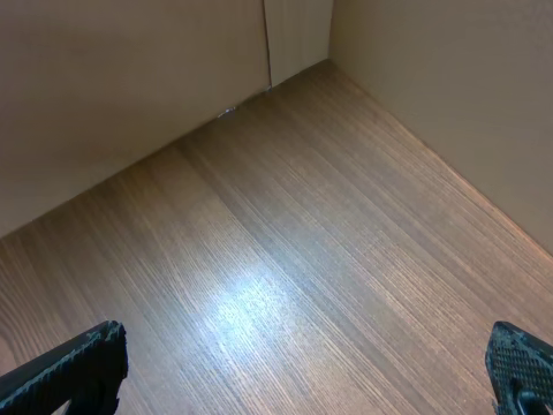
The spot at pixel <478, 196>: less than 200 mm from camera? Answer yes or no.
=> no
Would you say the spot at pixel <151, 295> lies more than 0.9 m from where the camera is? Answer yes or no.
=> no
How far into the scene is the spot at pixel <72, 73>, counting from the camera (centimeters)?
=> 41.5
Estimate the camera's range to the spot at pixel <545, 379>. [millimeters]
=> 68
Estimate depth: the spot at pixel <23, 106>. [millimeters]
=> 409
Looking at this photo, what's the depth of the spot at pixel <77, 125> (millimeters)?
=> 458
